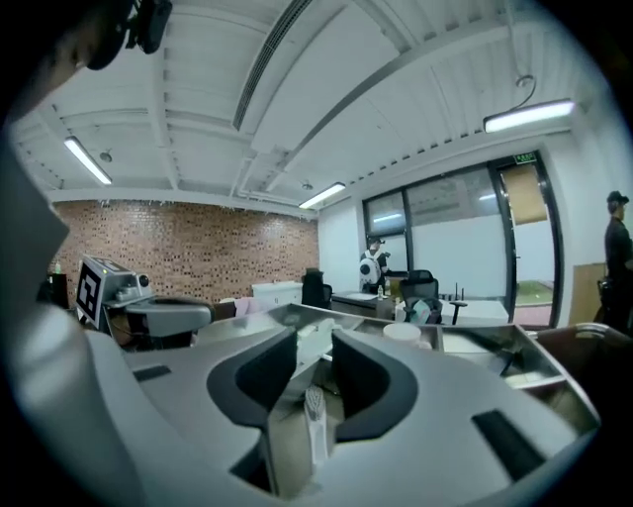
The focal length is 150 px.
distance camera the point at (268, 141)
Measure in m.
1.411 metres.

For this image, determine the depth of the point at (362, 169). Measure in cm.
259.3 centimetres.

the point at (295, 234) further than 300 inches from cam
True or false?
False.

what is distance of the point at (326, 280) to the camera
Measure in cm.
386.5 centimetres.

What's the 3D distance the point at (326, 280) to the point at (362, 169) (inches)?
106.9 inches.

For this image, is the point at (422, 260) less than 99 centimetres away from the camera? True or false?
False.

